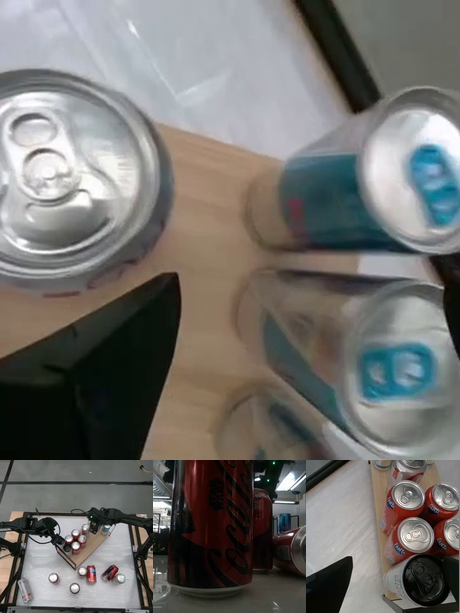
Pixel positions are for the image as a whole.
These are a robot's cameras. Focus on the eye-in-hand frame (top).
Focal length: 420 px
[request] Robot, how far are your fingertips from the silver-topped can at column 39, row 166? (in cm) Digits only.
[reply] 7.9
